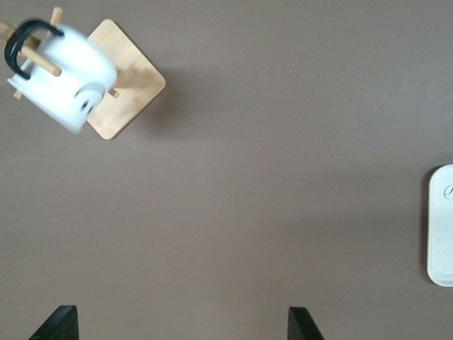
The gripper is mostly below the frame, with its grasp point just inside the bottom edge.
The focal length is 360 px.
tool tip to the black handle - 13.3 in
